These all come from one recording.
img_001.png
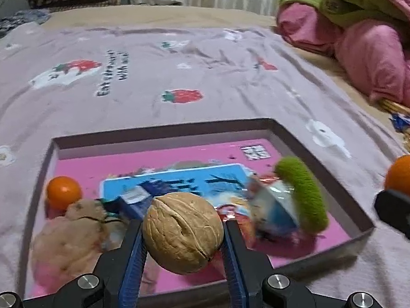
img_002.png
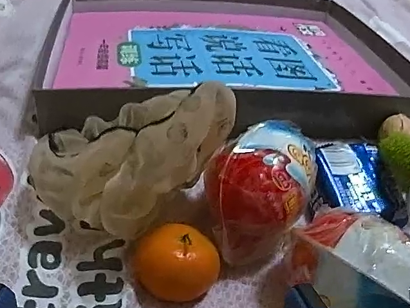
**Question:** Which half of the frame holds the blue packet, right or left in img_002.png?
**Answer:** right

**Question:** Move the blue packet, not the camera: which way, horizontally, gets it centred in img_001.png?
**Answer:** right

